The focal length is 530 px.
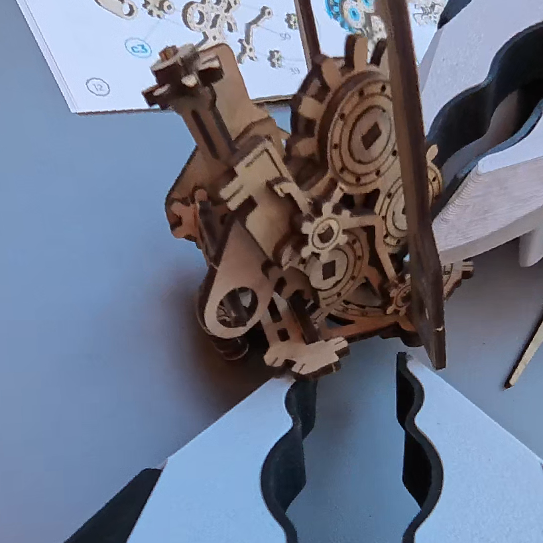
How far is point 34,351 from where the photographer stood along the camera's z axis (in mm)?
141

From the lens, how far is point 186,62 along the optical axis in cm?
12.0

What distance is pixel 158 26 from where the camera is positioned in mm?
217

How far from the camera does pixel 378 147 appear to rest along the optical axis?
0.108 m

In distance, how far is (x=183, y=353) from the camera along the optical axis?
15.3 centimetres

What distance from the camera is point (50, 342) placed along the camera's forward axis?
0.144 metres

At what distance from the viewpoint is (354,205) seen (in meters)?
0.116

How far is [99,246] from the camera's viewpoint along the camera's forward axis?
0.536 feet
